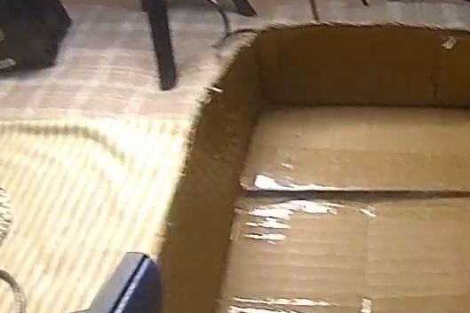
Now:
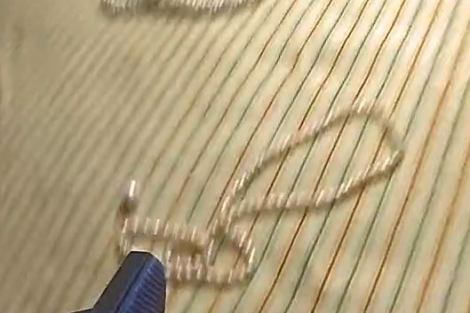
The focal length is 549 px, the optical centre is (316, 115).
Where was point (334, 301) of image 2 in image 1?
out of view
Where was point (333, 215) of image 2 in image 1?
out of view
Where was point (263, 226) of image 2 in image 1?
out of view
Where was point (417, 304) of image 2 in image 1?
out of view
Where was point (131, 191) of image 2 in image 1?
out of view
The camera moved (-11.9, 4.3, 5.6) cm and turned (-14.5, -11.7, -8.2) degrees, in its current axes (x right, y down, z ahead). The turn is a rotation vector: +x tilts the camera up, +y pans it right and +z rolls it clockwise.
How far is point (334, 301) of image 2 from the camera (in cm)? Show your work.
Match in image 1: out of view, so can't triangulate
Estimated depth ≈ 20.2 cm
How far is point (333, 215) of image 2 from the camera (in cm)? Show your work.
Match in image 1: out of view, so can't triangulate
Estimated depth ≈ 22.1 cm
